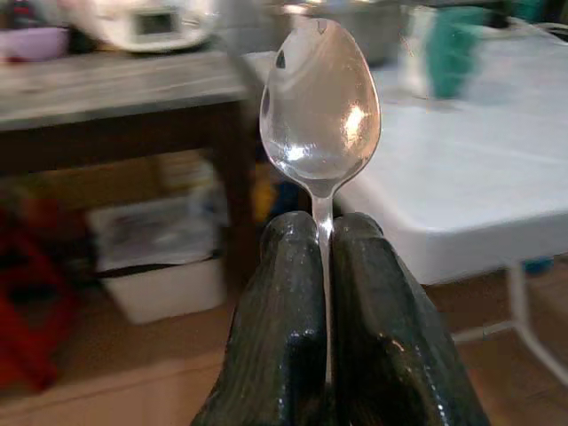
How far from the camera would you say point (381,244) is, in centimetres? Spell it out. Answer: Eight centimetres
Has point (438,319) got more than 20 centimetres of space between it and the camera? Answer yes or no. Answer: No
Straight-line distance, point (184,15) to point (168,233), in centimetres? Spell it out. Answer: Fifty-six centimetres
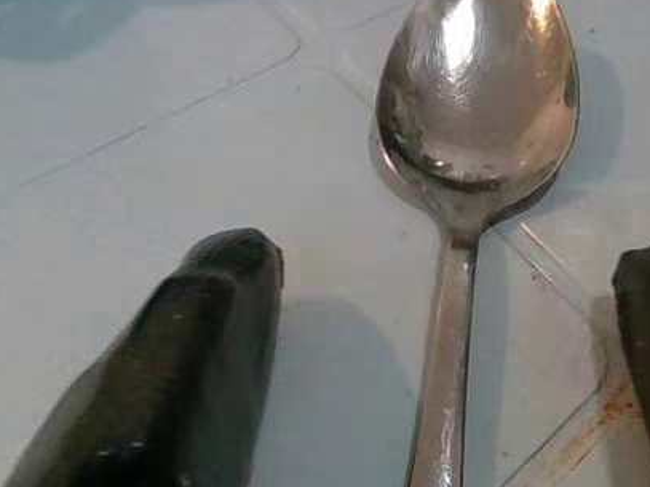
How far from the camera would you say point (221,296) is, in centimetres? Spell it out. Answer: Eight centimetres
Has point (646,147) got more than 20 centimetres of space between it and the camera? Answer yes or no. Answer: No
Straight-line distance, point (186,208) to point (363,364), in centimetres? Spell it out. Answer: Five centimetres
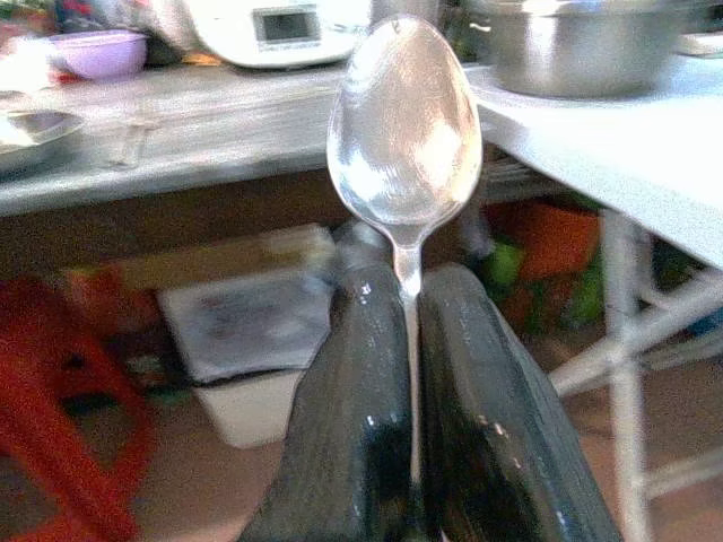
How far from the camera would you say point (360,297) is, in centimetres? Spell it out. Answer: Eight centimetres
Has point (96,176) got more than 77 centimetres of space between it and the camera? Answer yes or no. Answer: No
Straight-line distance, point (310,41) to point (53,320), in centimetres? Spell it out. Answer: Sixty-four centimetres
